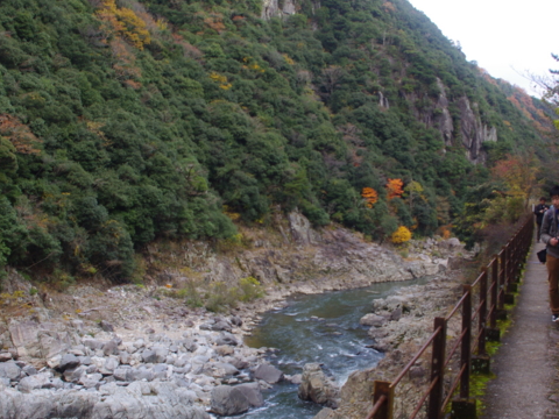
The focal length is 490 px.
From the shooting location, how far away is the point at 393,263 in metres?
38.2

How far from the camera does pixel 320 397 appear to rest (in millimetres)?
11718

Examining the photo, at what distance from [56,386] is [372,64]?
60895 millimetres

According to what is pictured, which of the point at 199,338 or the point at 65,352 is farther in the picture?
the point at 199,338

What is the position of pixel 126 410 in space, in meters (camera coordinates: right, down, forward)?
(-3.35, 4.42, 10.48)

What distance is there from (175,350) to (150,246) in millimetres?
10712

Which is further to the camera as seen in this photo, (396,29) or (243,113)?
(396,29)

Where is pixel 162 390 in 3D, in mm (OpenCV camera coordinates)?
(-2772, 4310, 11352)

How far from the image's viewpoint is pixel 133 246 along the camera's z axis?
2428 centimetres

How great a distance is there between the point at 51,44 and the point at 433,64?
54.4m

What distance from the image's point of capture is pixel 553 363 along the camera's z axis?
199 inches

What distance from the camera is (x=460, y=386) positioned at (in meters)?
3.92

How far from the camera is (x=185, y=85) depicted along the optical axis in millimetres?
37749

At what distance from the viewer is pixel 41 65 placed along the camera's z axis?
2482 cm

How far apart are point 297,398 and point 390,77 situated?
59.7 meters

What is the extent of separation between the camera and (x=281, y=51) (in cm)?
5637

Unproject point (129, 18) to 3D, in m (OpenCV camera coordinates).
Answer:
(-10.73, -13.70, 36.65)

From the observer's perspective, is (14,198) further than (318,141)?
No

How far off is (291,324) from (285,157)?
19.4m

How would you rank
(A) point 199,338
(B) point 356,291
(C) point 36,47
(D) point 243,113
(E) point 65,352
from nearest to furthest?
(E) point 65,352, (A) point 199,338, (C) point 36,47, (B) point 356,291, (D) point 243,113

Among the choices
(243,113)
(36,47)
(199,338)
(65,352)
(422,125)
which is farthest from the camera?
(422,125)

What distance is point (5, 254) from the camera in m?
17.0

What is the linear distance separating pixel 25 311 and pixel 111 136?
38.5ft
